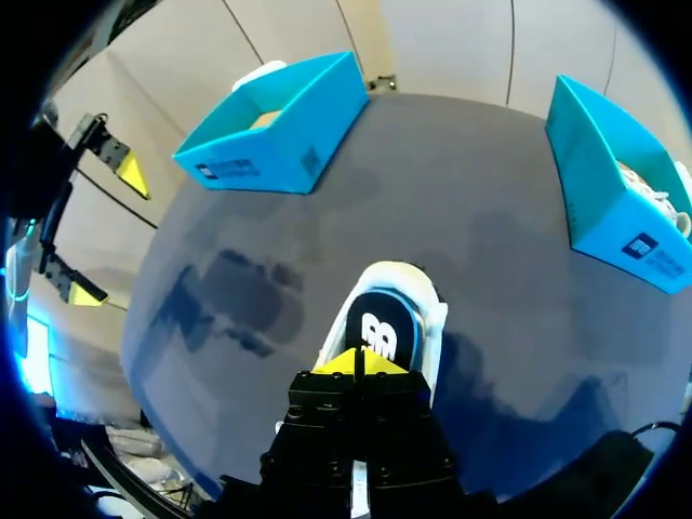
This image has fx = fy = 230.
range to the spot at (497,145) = 0.300 m
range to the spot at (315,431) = 0.058 m
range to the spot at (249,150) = 0.276 m
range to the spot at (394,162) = 0.333 m
